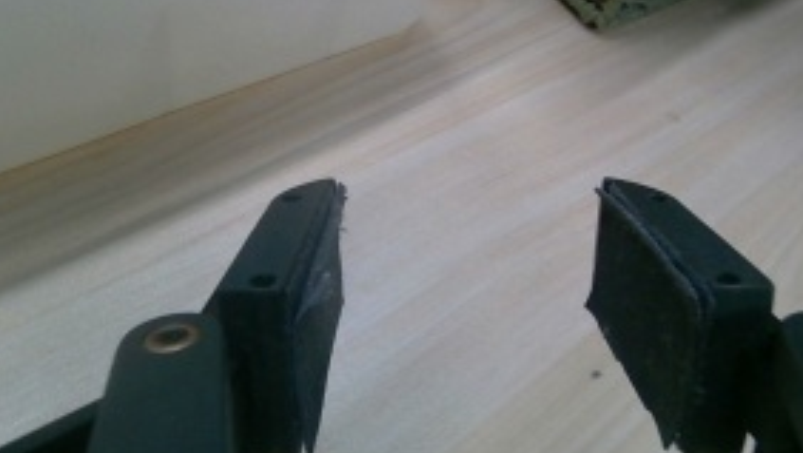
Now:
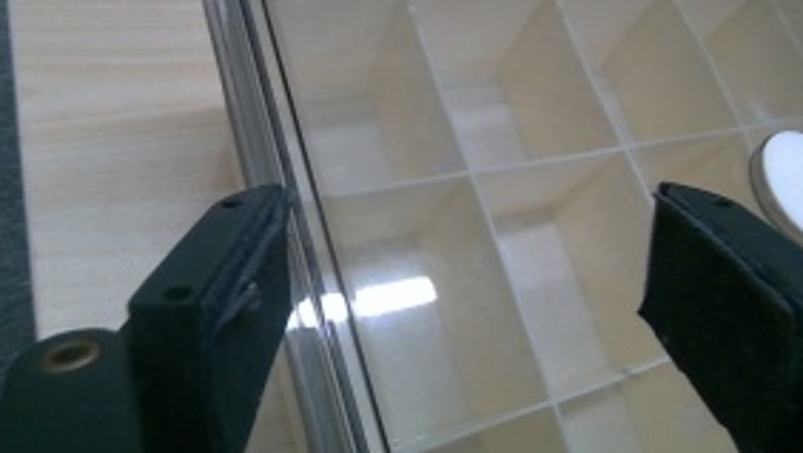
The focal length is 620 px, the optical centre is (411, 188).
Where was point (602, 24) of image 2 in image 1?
out of view
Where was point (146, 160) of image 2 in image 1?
out of view
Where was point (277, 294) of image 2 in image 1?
on the gripper
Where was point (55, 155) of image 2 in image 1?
out of view
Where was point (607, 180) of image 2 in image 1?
out of view
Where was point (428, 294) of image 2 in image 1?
out of view
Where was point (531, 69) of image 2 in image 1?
out of view
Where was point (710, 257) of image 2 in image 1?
on the gripper
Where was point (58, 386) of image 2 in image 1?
on the gripper
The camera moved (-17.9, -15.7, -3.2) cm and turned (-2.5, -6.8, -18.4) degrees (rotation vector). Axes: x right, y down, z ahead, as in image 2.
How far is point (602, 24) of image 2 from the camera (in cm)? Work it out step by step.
In image 1: out of view, so can't triangulate
Depth by eye ≈ 24.7 cm
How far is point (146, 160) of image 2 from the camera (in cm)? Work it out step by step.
In image 1: out of view, so can't triangulate
Depth by eye ≈ 19.5 cm
